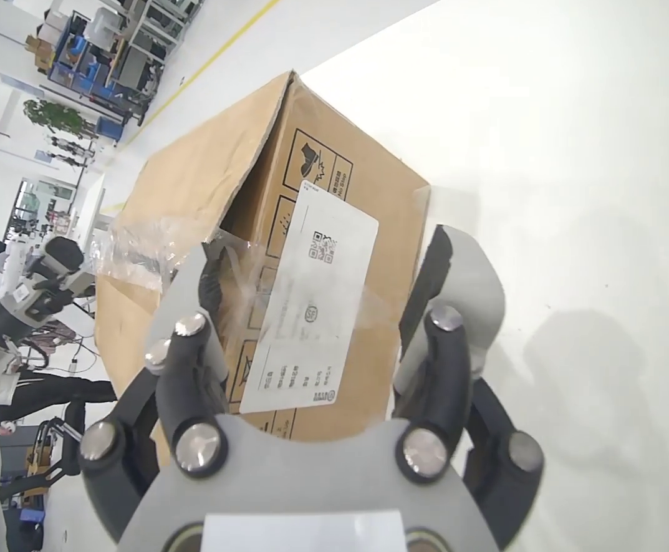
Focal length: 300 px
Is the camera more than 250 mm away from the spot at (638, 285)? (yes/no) no
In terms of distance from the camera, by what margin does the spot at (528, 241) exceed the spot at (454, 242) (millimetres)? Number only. 111
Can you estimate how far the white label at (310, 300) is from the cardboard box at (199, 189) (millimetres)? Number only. 93
